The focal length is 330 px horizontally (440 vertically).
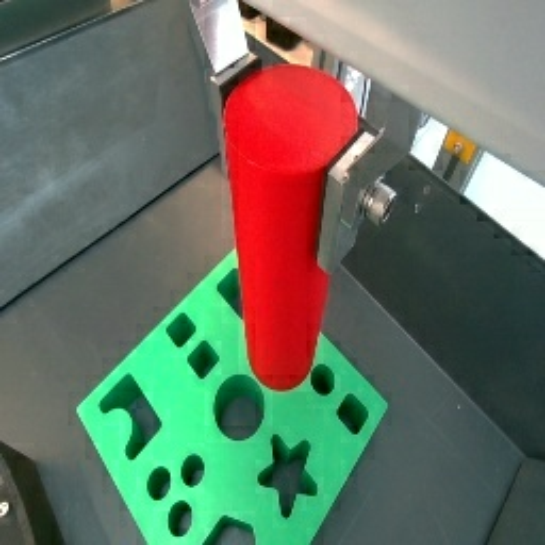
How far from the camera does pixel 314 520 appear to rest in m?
0.297

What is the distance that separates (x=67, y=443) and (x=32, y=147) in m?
0.295

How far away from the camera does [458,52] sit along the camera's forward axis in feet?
0.210

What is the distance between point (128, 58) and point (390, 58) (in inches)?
20.64

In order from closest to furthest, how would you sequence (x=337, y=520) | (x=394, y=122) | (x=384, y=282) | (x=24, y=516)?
(x=394, y=122) < (x=24, y=516) < (x=337, y=520) < (x=384, y=282)

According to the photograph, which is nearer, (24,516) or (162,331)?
(24,516)

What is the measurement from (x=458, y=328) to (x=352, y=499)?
0.618 ft

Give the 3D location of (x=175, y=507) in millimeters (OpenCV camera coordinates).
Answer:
(-84, 164, 305)

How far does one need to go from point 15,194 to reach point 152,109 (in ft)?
0.684

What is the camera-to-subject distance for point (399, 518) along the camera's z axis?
34.2 cm

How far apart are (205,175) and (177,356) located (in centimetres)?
27.5

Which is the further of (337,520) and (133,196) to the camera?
(133,196)

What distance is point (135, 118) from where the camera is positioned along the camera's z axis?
507 mm

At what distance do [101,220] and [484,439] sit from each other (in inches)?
21.56

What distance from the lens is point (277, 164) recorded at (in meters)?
0.110

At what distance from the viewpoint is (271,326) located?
17.1 centimetres

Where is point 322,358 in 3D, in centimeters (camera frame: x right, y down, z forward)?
(6.2, 7.2, 36.7)

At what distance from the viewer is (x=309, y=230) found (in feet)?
0.425

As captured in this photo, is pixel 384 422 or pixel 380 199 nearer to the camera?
pixel 380 199

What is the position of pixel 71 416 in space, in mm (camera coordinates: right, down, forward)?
(-224, 124, 377)

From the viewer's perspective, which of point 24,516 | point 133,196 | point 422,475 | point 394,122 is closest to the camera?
point 394,122

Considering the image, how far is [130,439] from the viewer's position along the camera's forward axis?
1.069 feet

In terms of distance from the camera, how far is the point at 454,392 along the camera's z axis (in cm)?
40.5
